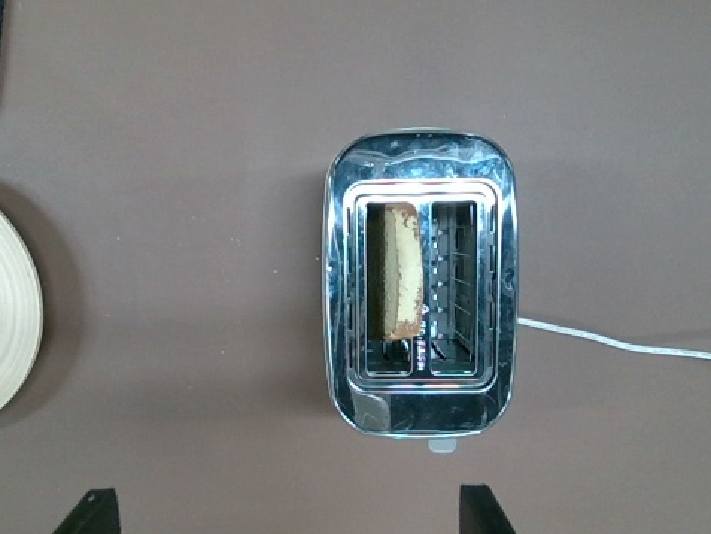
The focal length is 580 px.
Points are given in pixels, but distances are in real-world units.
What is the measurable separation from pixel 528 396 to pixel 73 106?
0.603 meters

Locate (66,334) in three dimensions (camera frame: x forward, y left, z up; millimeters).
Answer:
(649, 335, -78)

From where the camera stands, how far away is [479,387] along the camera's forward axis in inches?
18.34

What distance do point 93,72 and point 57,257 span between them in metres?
0.211

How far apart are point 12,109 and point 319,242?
376mm

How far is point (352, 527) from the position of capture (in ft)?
2.173

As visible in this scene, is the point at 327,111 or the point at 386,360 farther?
the point at 327,111

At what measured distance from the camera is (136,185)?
2.092ft

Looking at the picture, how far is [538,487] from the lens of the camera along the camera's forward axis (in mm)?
659

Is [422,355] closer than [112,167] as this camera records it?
Yes

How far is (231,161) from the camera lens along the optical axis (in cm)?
63.6

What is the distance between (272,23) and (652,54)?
40.6 cm

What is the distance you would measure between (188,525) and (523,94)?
620 millimetres

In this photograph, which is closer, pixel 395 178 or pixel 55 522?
pixel 395 178

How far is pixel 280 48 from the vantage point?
2.061ft

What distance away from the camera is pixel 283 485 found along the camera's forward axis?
659 mm

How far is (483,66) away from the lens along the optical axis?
0.630 meters

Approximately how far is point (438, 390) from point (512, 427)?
0.770 ft

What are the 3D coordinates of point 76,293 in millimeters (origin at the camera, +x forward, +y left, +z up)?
(646, 320, -30)

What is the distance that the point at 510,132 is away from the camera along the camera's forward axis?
0.634 metres

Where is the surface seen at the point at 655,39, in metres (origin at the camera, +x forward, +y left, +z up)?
(0.629, -0.316, 0.240)
